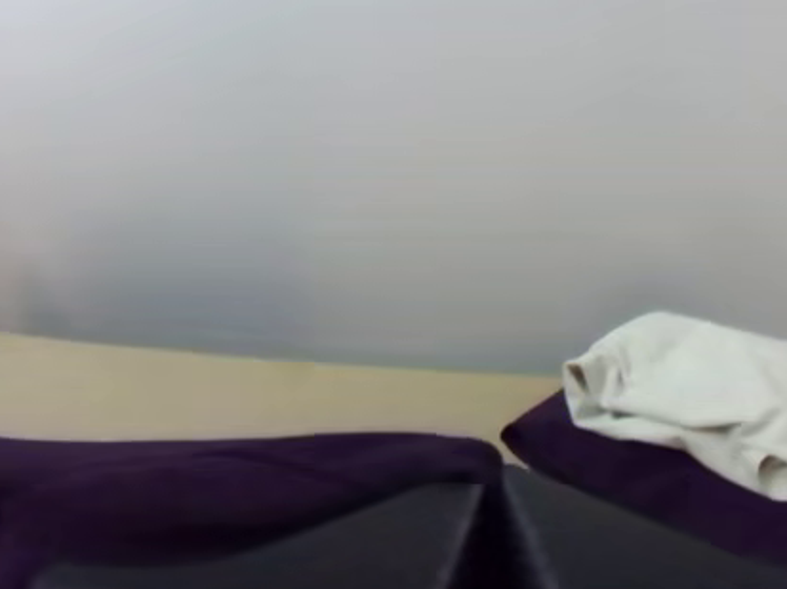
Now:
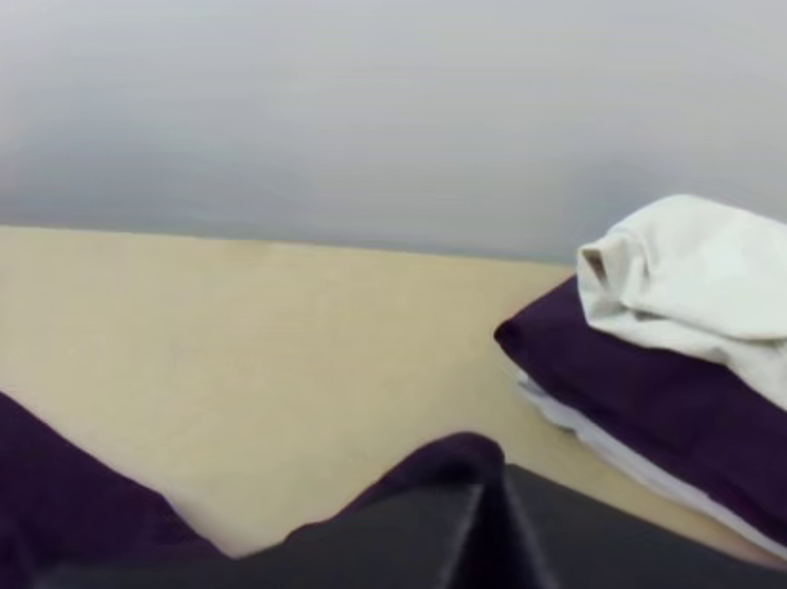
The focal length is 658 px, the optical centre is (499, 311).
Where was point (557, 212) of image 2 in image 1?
[563, 335]
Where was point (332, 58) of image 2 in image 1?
[356, 199]
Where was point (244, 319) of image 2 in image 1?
[287, 427]
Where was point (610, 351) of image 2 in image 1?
[592, 445]
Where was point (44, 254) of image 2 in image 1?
[100, 366]
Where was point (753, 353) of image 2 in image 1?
[706, 438]
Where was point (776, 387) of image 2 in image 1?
[727, 465]
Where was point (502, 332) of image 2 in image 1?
[506, 434]
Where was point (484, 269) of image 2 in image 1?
[493, 383]
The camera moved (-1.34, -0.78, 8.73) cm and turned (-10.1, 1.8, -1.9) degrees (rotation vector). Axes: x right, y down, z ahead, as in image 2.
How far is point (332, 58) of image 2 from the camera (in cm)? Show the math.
Same point in image 1: (356, 199)
Lens distortion: too large to triangulate
Depth by eye ≈ 58.2 cm
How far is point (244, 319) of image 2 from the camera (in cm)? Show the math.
Same point in image 1: (287, 427)
Lens distortion: too large to triangulate
Depth by eye ≈ 49.4 cm
